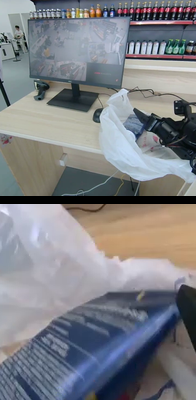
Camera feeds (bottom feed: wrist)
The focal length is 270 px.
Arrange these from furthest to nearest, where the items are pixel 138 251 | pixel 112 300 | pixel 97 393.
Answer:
pixel 138 251 > pixel 112 300 > pixel 97 393

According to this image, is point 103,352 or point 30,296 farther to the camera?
point 30,296

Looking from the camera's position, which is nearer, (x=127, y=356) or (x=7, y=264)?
(x=127, y=356)

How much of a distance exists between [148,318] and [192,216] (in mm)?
142

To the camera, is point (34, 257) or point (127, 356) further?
point (34, 257)

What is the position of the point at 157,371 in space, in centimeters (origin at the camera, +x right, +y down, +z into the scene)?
(3.0, 3.6, 14.5)

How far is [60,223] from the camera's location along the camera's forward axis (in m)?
0.167

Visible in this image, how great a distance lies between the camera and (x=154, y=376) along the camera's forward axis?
0.475 ft

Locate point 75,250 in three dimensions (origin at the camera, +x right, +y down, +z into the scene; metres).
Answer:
(-0.014, -0.032, 0.170)

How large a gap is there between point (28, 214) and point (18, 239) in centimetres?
1.7

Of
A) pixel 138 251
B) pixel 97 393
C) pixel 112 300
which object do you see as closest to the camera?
pixel 97 393

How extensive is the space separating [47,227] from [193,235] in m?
0.120

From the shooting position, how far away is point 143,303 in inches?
5.84

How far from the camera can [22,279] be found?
0.176 meters

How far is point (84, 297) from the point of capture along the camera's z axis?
178 mm

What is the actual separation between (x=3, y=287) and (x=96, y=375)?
0.300ft

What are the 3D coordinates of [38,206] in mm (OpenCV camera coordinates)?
(-37, -59, 164)

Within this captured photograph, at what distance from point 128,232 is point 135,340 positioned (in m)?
0.162

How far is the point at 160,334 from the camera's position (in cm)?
13.7

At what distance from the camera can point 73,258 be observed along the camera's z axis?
17.1 cm

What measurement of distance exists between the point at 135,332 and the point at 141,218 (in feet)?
0.564

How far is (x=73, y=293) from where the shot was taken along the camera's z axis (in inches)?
7.00

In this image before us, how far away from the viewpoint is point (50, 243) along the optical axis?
16.8 cm
